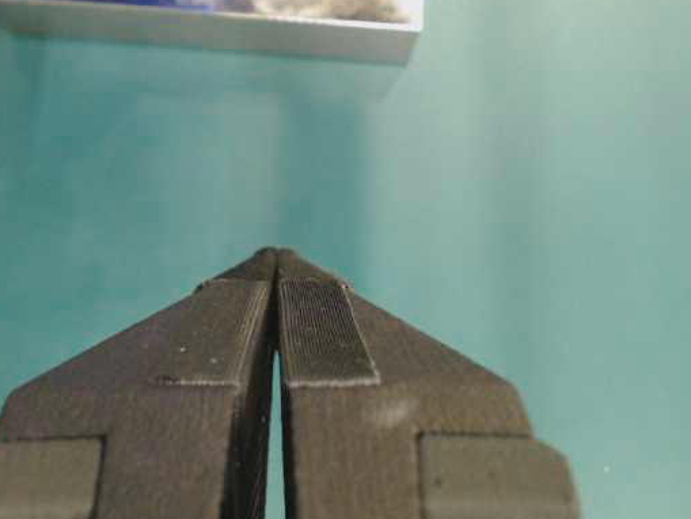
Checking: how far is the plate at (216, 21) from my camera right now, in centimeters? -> Around 29.5 centimeters
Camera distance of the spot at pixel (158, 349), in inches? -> Around 3.8 inches
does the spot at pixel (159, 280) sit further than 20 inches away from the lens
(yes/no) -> No
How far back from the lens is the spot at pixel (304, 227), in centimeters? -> Around 29.7 centimeters
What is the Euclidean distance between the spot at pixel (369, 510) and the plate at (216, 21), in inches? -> Around 9.7 inches
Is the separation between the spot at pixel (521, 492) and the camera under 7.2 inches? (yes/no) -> Yes
